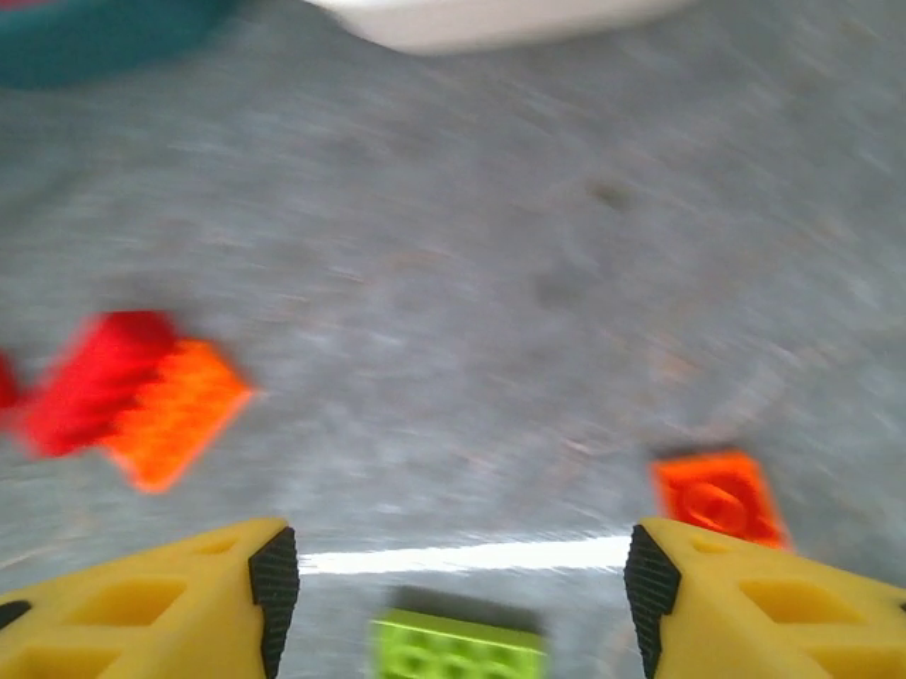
To line the gripper up with the square green brick at (419,647), it should move 15 mm to the left and 127 mm down.
The remaining forward travel before the fingers are even with the orange lego at (715,491) is 70 mm.
Measured along the approach axis, the fingertips are short of the square green brick at (419,647) by 68 mm.
Ignoring sideways offset, the red lego at (118,354) is ahead of the fingertips along the gripper's pointing direction by 110 mm.
